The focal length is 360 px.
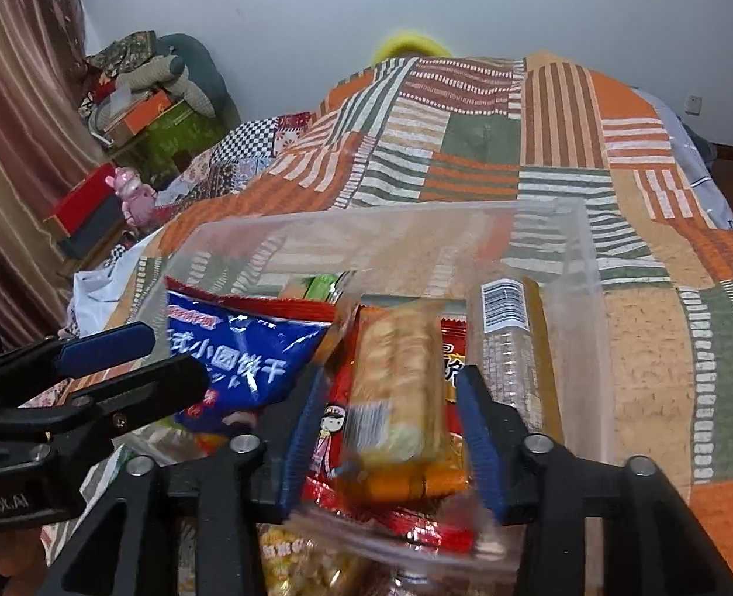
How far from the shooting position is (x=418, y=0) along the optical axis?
39.84 inches

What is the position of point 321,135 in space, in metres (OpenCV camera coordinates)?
(-0.076, -0.260, 0.540)

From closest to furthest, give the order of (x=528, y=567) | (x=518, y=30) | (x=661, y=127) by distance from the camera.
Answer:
1. (x=528, y=567)
2. (x=661, y=127)
3. (x=518, y=30)

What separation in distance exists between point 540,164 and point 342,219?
345mm

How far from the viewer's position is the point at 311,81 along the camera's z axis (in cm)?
138.3

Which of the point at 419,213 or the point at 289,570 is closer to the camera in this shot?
the point at 289,570

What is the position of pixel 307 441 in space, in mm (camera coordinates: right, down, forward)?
(-16, 37, 88)

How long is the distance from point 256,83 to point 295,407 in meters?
1.759

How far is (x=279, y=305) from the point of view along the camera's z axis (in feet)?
0.564

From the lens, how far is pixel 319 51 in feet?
4.140

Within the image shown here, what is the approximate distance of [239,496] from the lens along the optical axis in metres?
0.063

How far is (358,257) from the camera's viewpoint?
0.214 meters

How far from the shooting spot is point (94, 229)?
35.14 inches

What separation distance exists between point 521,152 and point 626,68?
121.2cm

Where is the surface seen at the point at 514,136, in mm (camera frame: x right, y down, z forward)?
(208, -229, 446)

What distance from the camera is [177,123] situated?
1.307 metres

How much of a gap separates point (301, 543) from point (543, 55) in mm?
788

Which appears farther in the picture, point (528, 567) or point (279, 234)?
point (279, 234)

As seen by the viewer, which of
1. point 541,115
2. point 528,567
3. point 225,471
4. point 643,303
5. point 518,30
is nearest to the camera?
point 528,567

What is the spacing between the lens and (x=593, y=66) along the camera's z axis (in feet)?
3.295

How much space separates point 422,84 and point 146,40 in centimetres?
170.1

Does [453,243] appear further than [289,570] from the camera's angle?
Yes

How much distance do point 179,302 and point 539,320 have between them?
17.7 cm
